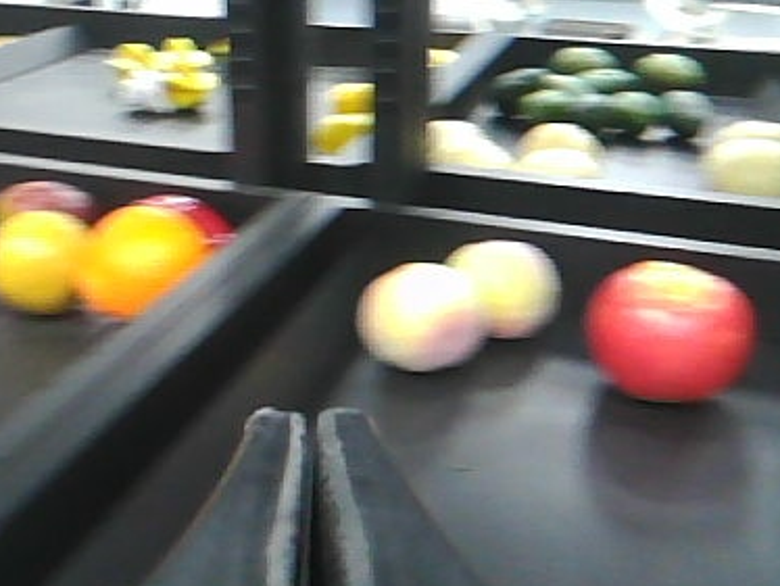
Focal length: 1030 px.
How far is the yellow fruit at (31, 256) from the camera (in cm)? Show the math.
Physical size ≈ 7.8 cm
Edge pixels: (23, 310), (38, 211)
Size in pixels = sqrt((38 - 23)^2 + (310 - 211)^2) = 100 px
Distance = focal length * physical size / size in pixels = 1030 * 7.8 / 100 = 80.3 cm
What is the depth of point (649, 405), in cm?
69.3
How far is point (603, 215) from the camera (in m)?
0.899
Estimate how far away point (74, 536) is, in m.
0.511
